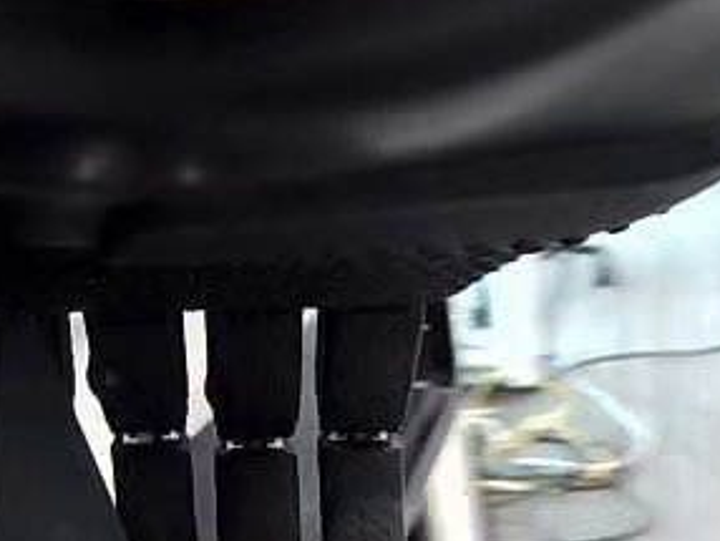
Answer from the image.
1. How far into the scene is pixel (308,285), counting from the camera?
8.6 centimeters
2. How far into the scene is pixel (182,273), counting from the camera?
7.4 centimeters
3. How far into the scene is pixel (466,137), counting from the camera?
6.7 centimeters
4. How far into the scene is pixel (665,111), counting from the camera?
7.0 centimeters
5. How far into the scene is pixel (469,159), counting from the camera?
6.8 centimeters
